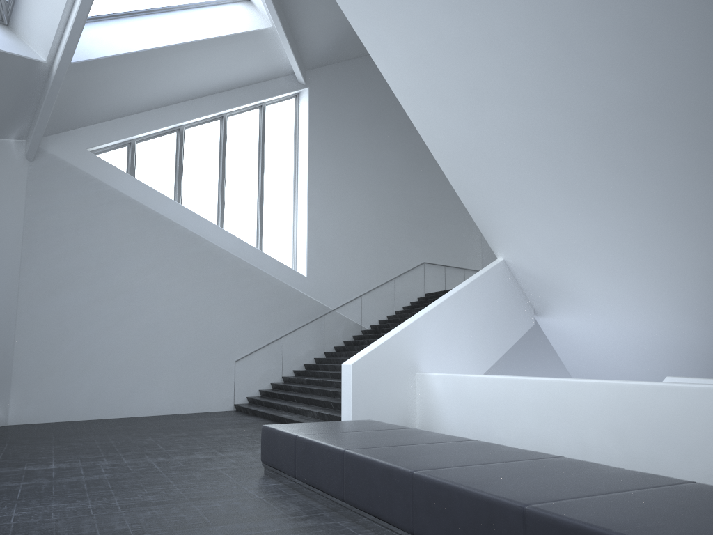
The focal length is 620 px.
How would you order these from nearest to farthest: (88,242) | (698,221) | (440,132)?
(698,221)
(440,132)
(88,242)

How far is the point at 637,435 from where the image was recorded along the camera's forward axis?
7123 millimetres

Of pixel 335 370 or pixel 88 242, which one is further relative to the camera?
pixel 335 370

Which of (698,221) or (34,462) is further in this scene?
(698,221)

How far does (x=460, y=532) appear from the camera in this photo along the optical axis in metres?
3.85

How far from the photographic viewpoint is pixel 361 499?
16.5 feet

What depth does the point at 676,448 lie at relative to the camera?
6.67 m

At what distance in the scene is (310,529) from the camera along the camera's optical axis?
4.96 m

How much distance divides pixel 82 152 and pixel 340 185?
25.6 feet

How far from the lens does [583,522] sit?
304cm

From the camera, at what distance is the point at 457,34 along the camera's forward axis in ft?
31.0

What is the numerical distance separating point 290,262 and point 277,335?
244 cm

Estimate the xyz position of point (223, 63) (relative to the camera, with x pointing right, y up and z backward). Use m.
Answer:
(-3.41, 5.22, -15.78)

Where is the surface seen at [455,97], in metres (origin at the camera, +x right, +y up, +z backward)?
(1.73, 2.98, -10.82)

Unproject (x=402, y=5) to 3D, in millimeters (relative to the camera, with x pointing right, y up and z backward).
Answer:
(736, 4158, -9819)

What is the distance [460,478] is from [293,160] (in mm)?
15807

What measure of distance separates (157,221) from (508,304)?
8.77 meters

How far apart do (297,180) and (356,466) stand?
47.7ft

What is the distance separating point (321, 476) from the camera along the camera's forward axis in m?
5.78

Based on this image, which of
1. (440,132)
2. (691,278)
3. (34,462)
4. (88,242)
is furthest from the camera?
(88,242)

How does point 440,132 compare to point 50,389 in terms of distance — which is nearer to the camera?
point 440,132

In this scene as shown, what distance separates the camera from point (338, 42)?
1885 cm

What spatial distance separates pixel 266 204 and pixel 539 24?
11328mm
